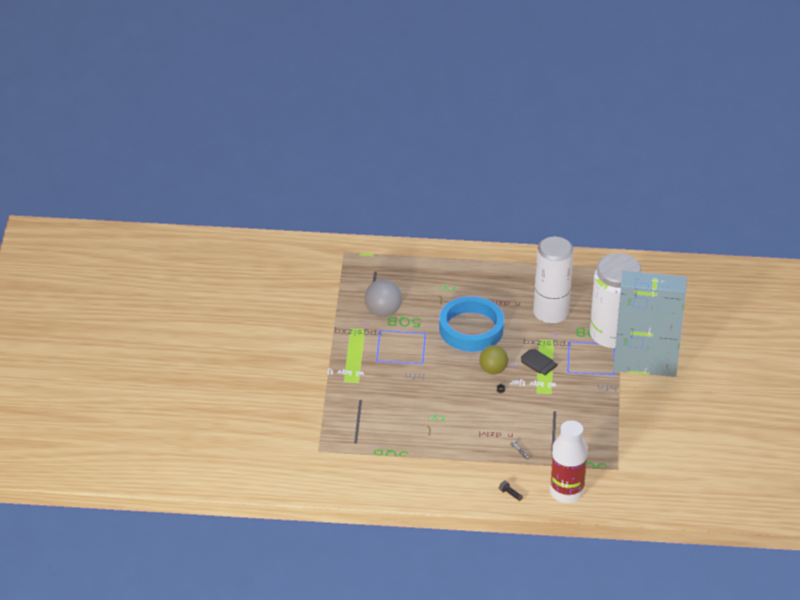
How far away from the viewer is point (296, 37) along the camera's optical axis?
20.231 ft

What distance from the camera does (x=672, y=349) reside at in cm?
407.3

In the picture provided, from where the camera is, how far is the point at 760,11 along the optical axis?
20.555 feet

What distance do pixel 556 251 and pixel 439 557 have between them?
1.064 meters

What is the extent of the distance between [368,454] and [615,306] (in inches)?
17.00

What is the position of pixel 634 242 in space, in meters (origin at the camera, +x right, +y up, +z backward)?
(0.476, 0.117, -5.669)

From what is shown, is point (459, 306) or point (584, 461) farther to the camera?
point (459, 306)

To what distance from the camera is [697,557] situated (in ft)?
16.492

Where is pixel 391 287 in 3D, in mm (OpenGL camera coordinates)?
(-13, 19, -4166)

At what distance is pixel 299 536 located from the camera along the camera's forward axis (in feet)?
16.569

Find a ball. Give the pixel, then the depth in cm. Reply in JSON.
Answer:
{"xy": [493, 359], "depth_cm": 407.9}

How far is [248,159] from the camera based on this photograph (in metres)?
5.848

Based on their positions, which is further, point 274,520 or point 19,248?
point 274,520

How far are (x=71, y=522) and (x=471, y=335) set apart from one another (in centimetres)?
121.9

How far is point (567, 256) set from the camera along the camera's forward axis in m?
4.107

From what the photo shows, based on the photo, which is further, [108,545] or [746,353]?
[108,545]

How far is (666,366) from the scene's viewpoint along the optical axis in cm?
409.7

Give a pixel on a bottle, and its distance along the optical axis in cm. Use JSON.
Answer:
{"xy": [569, 464], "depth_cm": 386.6}

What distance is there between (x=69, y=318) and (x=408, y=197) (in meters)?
1.677
